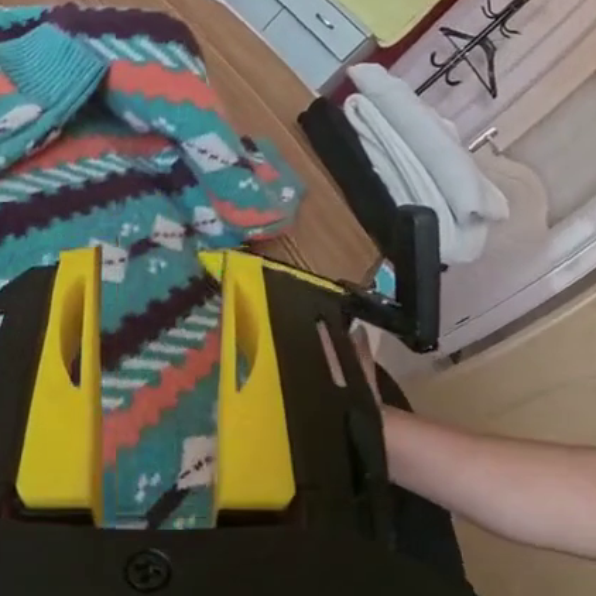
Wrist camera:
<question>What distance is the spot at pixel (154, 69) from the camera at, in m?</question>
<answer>0.339 m.</answer>
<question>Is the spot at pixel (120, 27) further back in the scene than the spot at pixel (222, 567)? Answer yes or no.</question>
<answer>Yes.</answer>
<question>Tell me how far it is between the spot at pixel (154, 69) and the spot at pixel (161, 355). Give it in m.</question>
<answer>0.280 m.</answer>
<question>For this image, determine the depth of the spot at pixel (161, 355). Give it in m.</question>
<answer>0.307 m.</answer>
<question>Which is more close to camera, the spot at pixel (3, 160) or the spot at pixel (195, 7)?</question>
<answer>The spot at pixel (3, 160).</answer>
